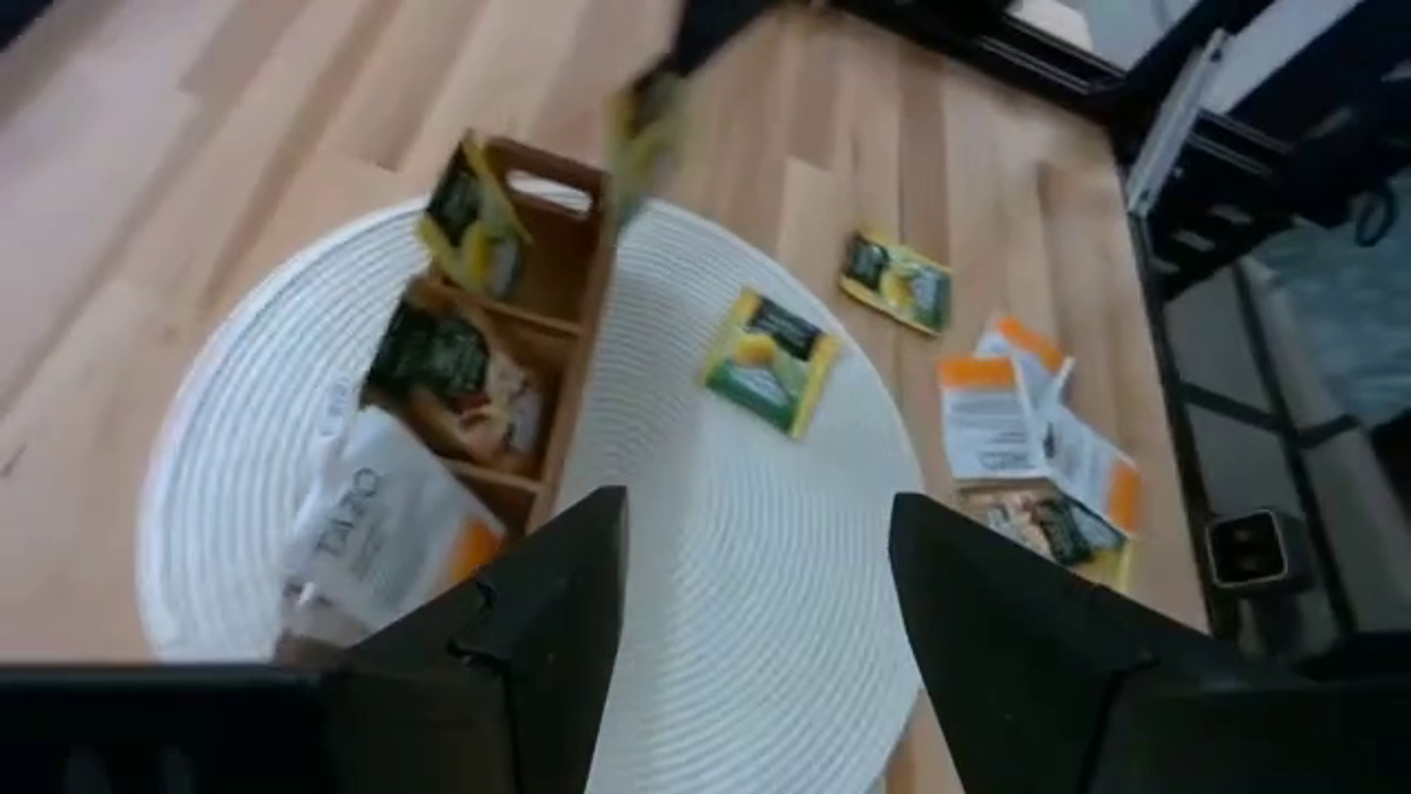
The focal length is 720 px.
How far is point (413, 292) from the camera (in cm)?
29.3
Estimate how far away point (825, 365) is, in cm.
42.4
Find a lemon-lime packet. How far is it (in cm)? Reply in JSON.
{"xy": [772, 360], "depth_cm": 41.1}
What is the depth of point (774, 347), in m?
0.42
